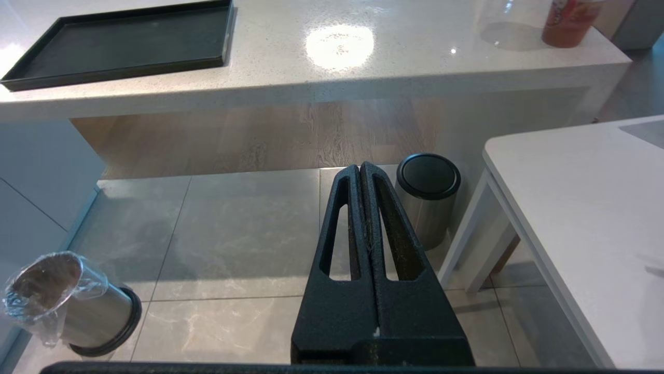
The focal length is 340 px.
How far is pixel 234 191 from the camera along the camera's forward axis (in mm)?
1449

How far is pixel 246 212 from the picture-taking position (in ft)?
4.505

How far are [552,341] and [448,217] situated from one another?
0.482 meters

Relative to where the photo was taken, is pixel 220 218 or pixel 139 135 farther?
pixel 139 135

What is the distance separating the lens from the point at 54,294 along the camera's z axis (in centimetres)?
100.2

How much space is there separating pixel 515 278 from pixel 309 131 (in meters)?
1.110

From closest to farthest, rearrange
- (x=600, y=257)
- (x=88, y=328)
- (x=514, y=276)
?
(x=600, y=257), (x=88, y=328), (x=514, y=276)

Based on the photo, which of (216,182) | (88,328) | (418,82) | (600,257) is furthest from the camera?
(216,182)

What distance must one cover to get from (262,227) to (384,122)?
32.89 inches

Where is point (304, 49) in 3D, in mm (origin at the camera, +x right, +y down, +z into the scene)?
(-46, -243, 558)

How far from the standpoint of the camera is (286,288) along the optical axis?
1.157 metres

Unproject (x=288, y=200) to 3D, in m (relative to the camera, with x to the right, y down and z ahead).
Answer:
(-0.184, 0.037, 1.402)

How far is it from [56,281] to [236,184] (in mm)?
703

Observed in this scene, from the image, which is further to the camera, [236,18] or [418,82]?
[236,18]

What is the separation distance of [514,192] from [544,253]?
0.095 m

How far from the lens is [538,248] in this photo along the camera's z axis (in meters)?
0.424

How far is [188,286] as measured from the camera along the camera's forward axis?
1.182 meters

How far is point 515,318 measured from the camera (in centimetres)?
105.4

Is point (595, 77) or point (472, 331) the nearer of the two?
point (595, 77)

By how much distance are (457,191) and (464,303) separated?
14.95 inches

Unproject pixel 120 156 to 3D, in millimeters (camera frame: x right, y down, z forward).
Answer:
(-1049, -177, 1620)

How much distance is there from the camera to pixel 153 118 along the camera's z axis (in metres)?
1.792

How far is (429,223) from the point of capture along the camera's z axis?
111.1cm
